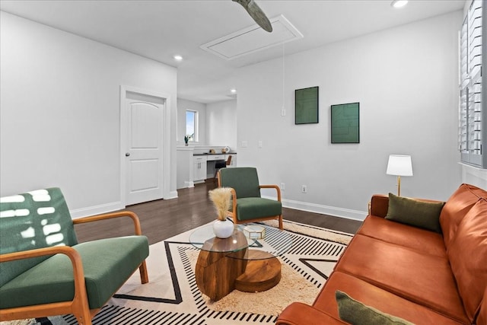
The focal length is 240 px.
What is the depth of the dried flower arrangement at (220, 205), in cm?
186.7
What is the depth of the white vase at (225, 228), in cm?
182.4
